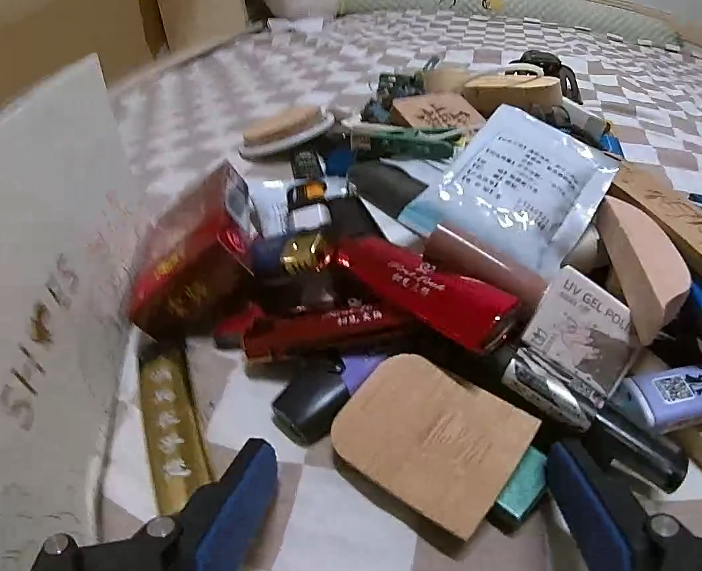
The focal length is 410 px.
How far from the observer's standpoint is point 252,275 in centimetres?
16.1

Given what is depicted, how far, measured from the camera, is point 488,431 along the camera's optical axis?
0.11 m

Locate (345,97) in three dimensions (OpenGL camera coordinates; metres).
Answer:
(-0.012, 0.199, -0.398)

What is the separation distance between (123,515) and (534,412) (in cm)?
14.4

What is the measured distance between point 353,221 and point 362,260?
3.9 cm

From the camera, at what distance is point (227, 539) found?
0.249ft

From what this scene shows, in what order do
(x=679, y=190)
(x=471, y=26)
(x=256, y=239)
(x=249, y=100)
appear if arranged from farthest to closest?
(x=471, y=26)
(x=249, y=100)
(x=679, y=190)
(x=256, y=239)

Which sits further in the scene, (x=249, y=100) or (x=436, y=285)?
(x=249, y=100)

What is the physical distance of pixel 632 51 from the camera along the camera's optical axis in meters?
0.57

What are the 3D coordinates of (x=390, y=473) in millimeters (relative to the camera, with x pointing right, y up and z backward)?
(10, -53, -106)

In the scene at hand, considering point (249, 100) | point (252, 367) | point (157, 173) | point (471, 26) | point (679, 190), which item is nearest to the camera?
point (252, 367)

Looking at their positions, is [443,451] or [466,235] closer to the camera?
[443,451]

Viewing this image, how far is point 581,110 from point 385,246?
23.3cm

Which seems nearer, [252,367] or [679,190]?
[252,367]

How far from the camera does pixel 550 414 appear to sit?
104mm

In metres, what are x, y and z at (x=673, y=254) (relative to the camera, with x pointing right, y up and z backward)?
(0.119, 0.016, -0.117)

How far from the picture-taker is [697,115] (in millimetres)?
325

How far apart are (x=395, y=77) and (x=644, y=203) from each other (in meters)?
0.25

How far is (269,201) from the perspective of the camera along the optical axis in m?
0.23

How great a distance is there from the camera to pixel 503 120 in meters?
0.18

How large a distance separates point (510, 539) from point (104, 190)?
0.21m

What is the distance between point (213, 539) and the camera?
70 mm

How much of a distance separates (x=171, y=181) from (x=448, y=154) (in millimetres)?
216
